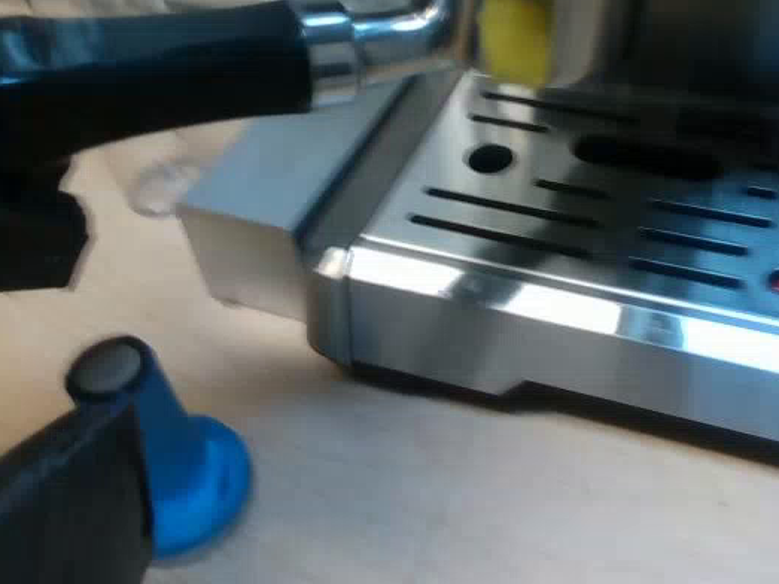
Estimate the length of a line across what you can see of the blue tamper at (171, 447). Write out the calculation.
True span ≈ 7.2 cm
Edges: (114, 339), (217, 534)
Span in pixels = sqrt((217 - 114)^2 + (534 - 339)^2) = 221 px
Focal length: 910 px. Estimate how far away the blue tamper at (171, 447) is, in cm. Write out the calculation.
Distance from the camera = focal length * true span / span in pixels = 910 * 7.2 / 221 = 29.6 cm
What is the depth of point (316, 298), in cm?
32.1
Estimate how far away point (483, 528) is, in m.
0.295
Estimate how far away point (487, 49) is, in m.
0.213
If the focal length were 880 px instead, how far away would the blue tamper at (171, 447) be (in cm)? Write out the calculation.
Distance from the camera = focal length * true span / span in pixels = 880 * 7.2 / 221 = 28.7 cm
